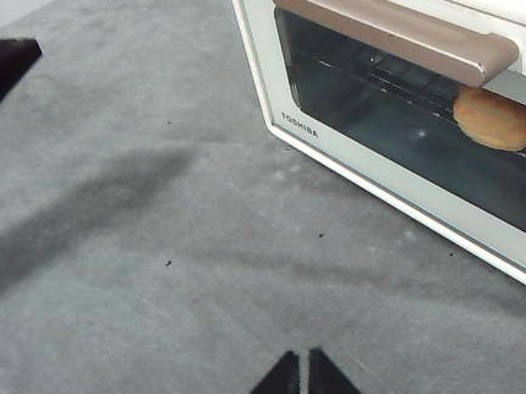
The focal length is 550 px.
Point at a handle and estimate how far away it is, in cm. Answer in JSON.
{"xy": [469, 56], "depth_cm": 23.2}
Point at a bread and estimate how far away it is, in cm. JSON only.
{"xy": [488, 126], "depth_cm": 31.1}
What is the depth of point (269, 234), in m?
0.439
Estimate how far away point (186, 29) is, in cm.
64.9
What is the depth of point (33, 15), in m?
0.733
